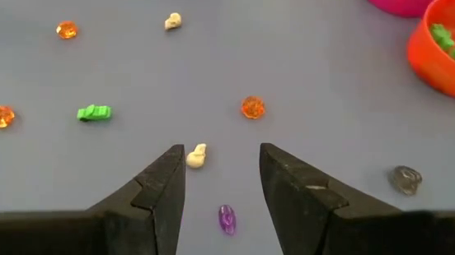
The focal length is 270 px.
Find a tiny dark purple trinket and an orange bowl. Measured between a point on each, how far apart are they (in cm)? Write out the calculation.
Tiny dark purple trinket: at (227, 215), depth: about 22.8 cm
Orange bowl: at (438, 69), depth: about 25.9 cm
Difference across the image: about 24.7 cm
Depth difference = 25.9 - 22.8 = 3.1 cm
Total distance = sqrt(difference across the image^2 + depth difference^2) = sqrt(24.7^2 + 3.1^2) = 24.9 cm
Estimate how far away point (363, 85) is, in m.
0.28
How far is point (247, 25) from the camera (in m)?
0.33
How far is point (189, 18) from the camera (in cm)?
33.5
